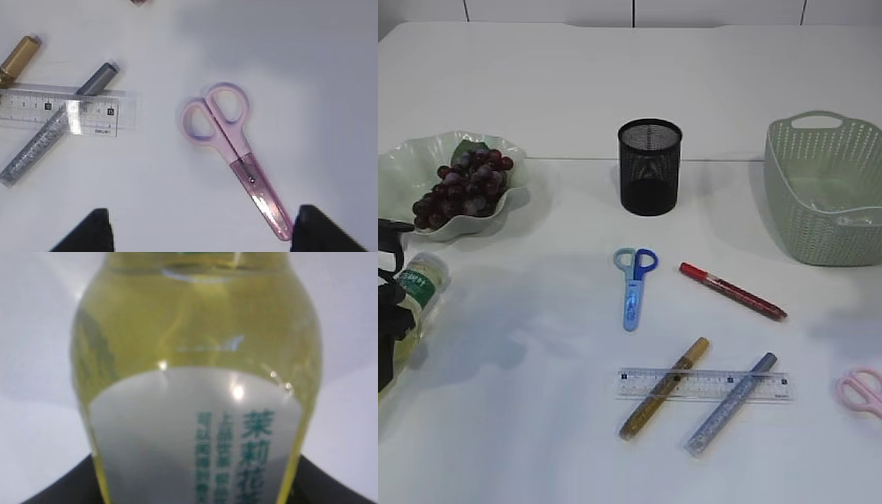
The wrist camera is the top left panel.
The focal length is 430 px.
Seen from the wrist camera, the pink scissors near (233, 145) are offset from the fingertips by 1.1 inches to the right.
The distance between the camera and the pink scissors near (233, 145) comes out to 12.4 inches.
